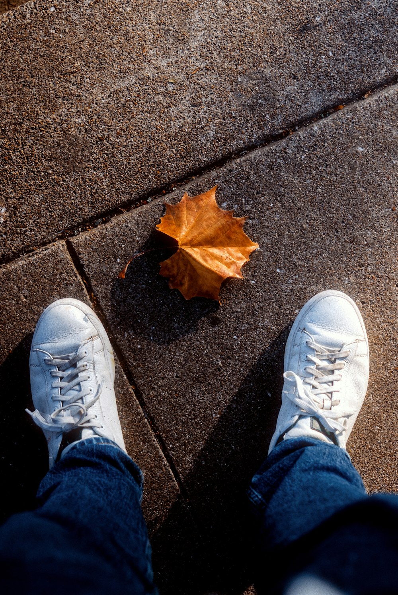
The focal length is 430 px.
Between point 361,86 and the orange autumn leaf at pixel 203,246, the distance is 0.324 m.
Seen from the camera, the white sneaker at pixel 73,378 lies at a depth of 0.578 m.
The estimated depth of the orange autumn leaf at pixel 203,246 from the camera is 0.556 m.
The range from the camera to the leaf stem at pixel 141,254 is 0.589 m.
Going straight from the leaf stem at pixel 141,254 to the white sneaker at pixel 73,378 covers 0.190 m.
